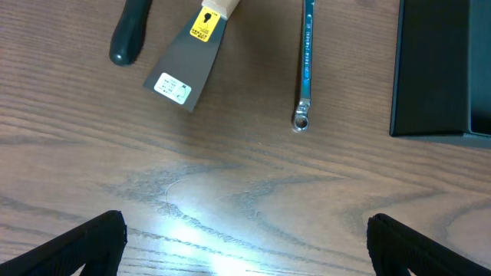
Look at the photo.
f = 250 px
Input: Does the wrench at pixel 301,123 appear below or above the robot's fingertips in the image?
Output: The wrench at pixel 301,123 appears above the robot's fingertips in the image.
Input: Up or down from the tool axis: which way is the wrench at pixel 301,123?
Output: Go down.
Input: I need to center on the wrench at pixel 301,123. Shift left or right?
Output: Looks like right.
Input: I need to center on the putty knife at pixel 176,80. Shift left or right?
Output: Looks like left.
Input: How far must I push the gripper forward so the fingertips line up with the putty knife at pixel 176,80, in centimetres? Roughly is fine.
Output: Roughly 16 cm ahead of the tips.
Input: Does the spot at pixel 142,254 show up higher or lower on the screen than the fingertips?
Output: In the frame, the spot at pixel 142,254 appears lower than the fingertips.
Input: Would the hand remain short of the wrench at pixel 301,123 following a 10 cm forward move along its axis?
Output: yes
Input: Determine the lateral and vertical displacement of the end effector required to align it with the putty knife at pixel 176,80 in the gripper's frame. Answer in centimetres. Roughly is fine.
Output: It's 6 cm left and 2 cm up.
